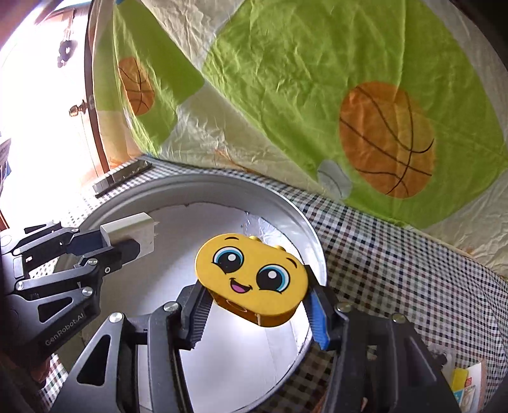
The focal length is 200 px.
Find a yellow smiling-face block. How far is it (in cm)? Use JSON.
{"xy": [252, 281], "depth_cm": 9.4}
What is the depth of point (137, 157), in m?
0.481
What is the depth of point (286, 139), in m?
0.287
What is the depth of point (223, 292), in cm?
9.1
